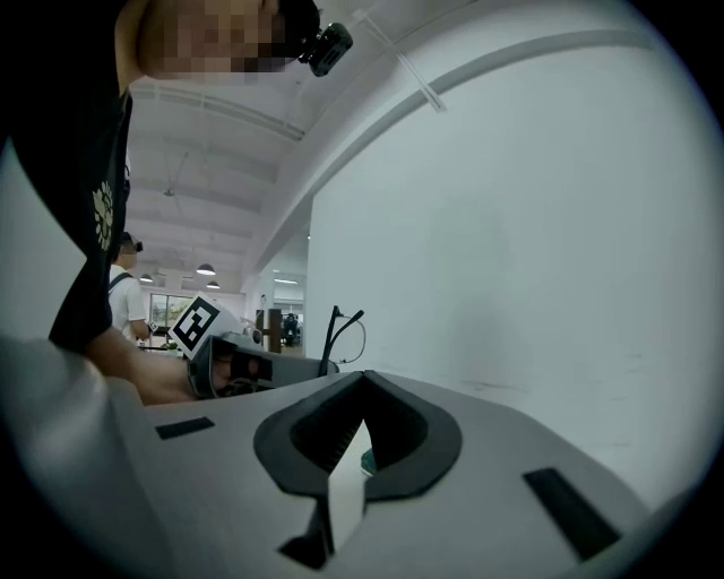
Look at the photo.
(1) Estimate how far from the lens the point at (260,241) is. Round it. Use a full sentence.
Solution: In camera coordinates, the point at (260,241) has a depth of 2.8 metres.
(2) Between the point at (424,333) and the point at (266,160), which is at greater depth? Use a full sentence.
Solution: Looking at the point at (424,333) and the point at (266,160), the one further back is the point at (266,160).
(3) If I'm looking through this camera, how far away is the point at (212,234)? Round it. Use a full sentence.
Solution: The distance between the lens and the point at (212,234) is 3.9 metres.
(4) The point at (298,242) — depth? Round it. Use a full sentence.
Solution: The distance from the camera to the point at (298,242) comes out to 4.1 metres.
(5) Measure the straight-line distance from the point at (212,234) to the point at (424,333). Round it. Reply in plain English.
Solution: Straight-line distance, the point at (212,234) to the point at (424,333): 6.0 metres.
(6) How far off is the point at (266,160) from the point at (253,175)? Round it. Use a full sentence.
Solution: The direct distance between the point at (253,175) and the point at (266,160) works out to 0.4 metres.
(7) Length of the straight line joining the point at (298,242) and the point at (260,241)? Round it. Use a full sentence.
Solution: Measured point to point, the point at (298,242) and the point at (260,241) are 1.3 metres apart.
